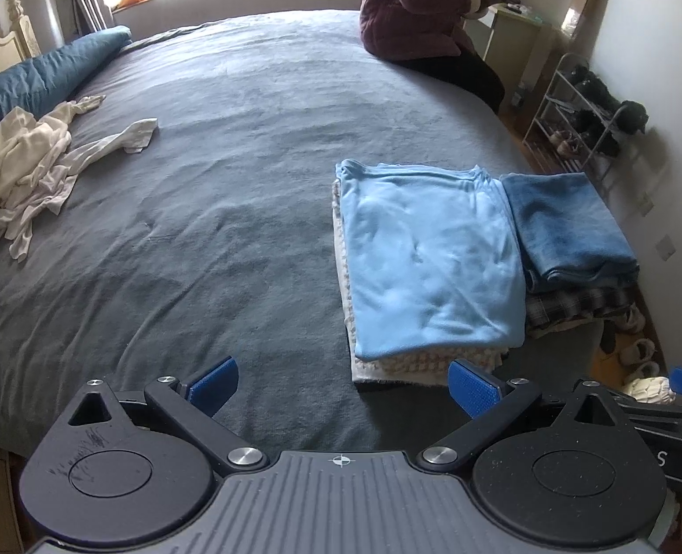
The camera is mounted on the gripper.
<question>closest to cam between pixel (99, 144) and pixel (547, 368)?</question>
<answer>pixel (547, 368)</answer>
<question>Looking at this photo, is pixel (575, 76) or pixel (567, 218) farther from where the picture was taken?</question>
<answer>pixel (575, 76)</answer>
<question>I'm trying to tell which is farther from the camera, pixel (526, 328) or pixel (88, 141).</question>
<answer>pixel (88, 141)</answer>
<question>Tell me the distance from the camera to pixel (249, 382).</question>
<answer>407 mm</answer>
<question>How far does pixel (88, 141) sit from pixel (547, 368)?</question>
<answer>1224 mm</answer>
